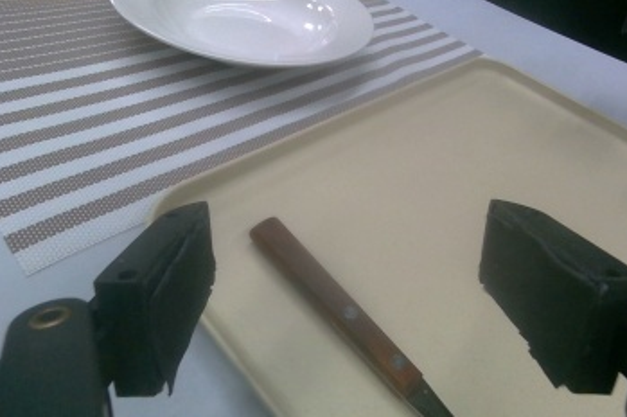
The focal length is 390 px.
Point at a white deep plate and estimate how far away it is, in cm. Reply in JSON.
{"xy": [279, 26], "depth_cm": 36.0}
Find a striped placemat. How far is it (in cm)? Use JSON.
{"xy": [85, 115], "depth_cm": 24.0}
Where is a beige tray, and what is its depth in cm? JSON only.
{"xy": [379, 186], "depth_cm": 24.3}
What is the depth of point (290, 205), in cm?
21.8
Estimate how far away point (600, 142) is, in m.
0.333
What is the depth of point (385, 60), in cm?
36.8
